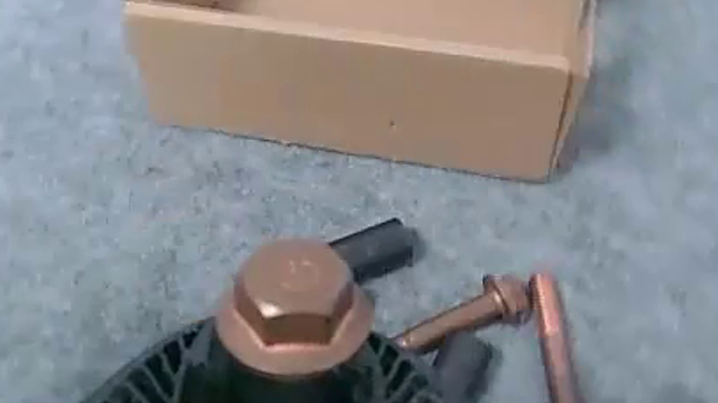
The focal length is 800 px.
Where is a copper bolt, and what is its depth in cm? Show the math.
Position in the image: (504, 301)
Opposite edges: (411, 327), (526, 292)
Size in the image = sqrt((526 - 411)^2 + (327 - 292)^2) = 120 px
True size: about 4.5 cm
Distance = focal length * true size / size in the image = 800 * 4.5 / 120 = 30.0 cm
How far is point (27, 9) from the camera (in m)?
0.443
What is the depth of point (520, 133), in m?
0.322
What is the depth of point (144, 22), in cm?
33.0
